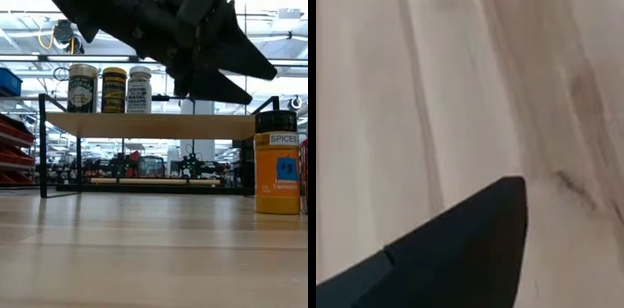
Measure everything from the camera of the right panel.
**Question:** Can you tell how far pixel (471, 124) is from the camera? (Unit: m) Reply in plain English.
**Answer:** From the viewpoint of this photo, pixel (471, 124) is 0.350 m away.

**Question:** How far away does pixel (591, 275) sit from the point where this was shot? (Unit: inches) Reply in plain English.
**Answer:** The distance between the lens and pixel (591, 275) is 11.6 in.

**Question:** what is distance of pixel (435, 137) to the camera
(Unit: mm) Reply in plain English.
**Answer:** Pixel (435, 137) has a depth from the camera of 359 mm.

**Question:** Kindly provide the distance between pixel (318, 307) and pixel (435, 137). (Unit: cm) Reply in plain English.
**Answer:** A string stretched from pixel (318, 307) to pixel (435, 137) would measure 29.2 cm.

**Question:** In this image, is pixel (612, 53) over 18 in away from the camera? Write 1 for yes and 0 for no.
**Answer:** 0

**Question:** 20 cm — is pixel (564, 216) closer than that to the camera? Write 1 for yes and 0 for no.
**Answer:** 0

